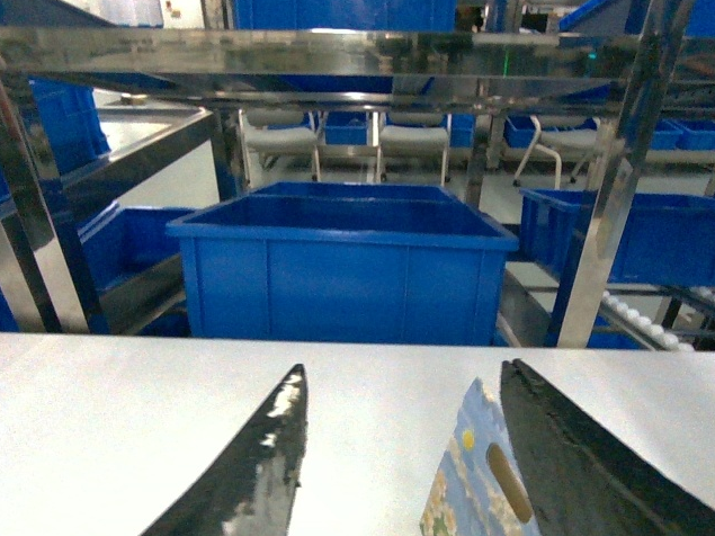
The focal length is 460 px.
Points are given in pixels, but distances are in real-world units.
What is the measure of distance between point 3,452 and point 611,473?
53.2cm

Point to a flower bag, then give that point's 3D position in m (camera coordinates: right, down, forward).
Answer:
(476, 487), at (0.073, 0.135, 0.274)

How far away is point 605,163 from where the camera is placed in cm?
46.0

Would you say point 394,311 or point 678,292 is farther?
point 678,292

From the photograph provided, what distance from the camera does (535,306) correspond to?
70.7cm

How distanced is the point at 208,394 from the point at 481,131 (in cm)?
92.2

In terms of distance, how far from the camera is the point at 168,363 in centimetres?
53.9

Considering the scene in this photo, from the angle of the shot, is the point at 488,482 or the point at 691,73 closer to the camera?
the point at 488,482

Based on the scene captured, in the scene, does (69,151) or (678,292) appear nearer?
(69,151)

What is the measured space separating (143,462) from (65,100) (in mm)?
609

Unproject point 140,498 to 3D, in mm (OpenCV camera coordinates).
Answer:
(-185, 197, 384)

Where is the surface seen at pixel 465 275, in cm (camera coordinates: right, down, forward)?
(14.4, 1.0, 60.6)

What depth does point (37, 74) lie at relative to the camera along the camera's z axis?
0.52 m

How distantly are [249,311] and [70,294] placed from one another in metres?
0.22

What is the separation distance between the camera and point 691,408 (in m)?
0.47

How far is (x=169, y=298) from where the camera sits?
0.88 meters

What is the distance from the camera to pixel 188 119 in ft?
3.59

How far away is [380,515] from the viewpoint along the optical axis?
0.37m
